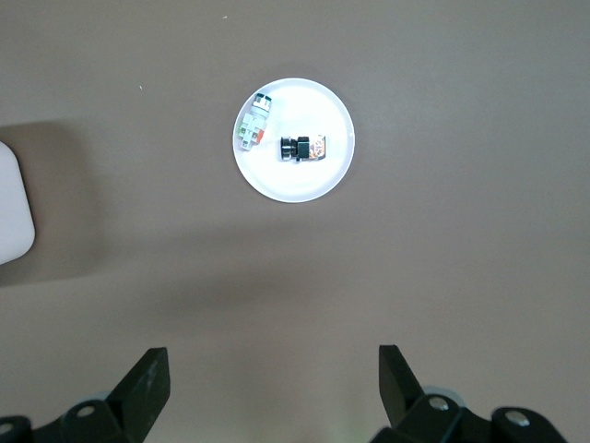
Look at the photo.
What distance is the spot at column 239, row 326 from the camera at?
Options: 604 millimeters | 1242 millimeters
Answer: 604 millimeters
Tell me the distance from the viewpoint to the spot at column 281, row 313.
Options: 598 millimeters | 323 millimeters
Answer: 598 millimeters
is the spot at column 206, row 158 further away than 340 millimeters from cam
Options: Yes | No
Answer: Yes
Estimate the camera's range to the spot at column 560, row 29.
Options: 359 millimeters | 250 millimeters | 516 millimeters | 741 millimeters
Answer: 516 millimeters
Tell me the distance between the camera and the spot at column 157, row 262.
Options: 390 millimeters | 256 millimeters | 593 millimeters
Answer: 593 millimeters
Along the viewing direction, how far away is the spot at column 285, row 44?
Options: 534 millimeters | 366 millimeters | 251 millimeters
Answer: 534 millimeters
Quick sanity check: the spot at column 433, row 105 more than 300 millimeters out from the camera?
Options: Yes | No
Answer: Yes
